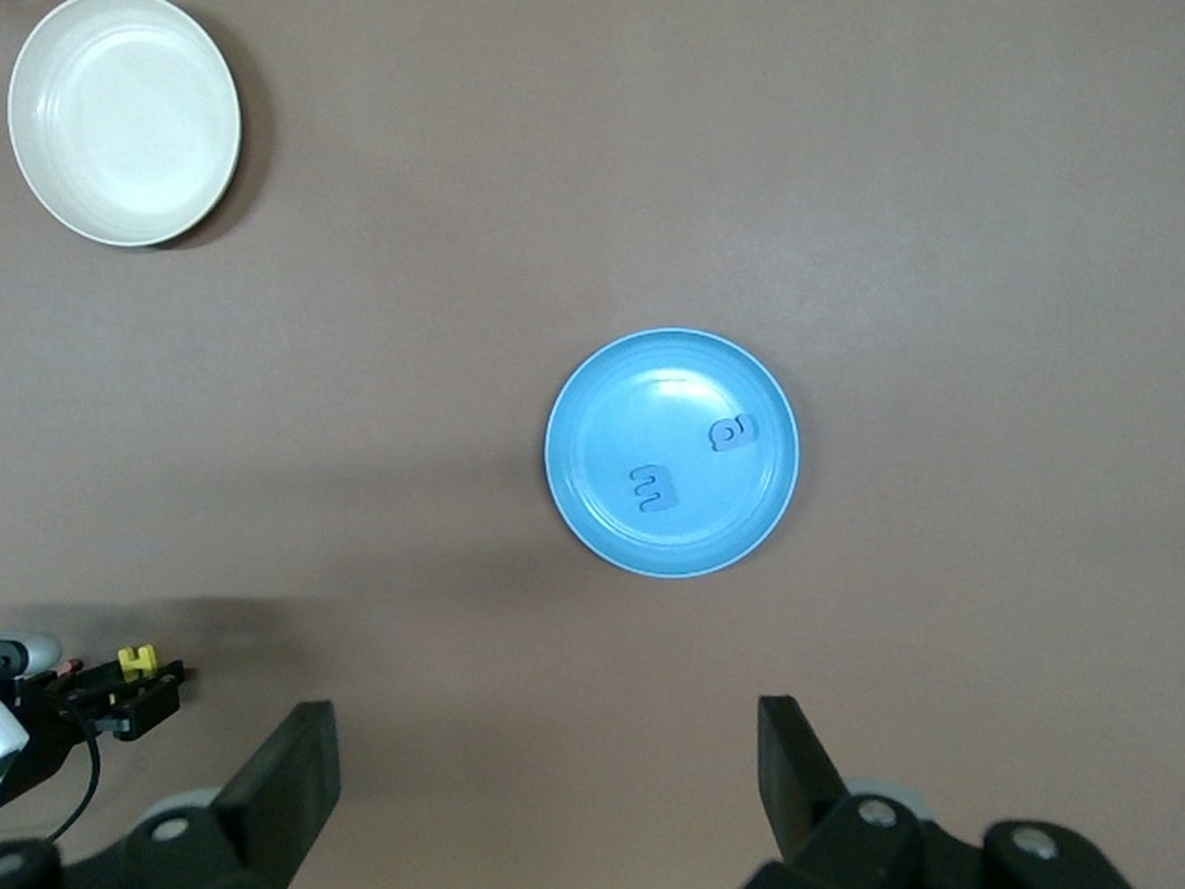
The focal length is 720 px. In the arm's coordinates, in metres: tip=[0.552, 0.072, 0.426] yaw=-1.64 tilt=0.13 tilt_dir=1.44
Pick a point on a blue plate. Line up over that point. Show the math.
Blue plate: at (671, 452)
Where the gripper would land: (644, 464)
Gap right in the picture ≈ 0.021 m
Gap up in the picture ≈ 0.010 m
Picture right, in the arm's axes = (cos(yaw), sin(yaw)) = (cos(-1.64), sin(-1.64)) = (-0.069, -0.998)
Picture up, in the arm's axes = (-sin(yaw), cos(yaw)) = (0.998, -0.069)
Move = gap right · picture right + gap up · picture up = 0.021 · (-0.069, -0.998) + 0.010 · (0.998, -0.069) = (0.009, -0.022) m
New position = tip + move = (0.552, 0.072) + (0.009, -0.022) = (0.561, 0.050) m
Distance to move = √(0.009² + (-0.022)²) = 0.024 m
Lined up already (within 0.02 m)? 0.024 ≥ 0.02, so no
